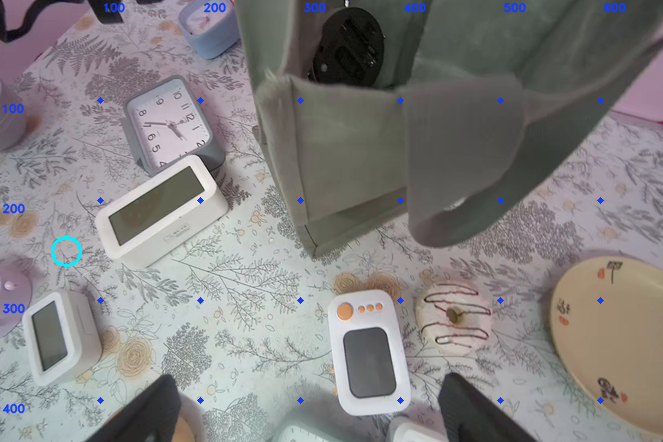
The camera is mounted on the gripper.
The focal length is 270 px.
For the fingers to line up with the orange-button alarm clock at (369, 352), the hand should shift 5.4 centimetres right.
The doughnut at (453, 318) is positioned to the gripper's right.
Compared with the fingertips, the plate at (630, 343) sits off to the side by 31.8 centimetres right.
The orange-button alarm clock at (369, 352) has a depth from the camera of 25.5 centimetres.
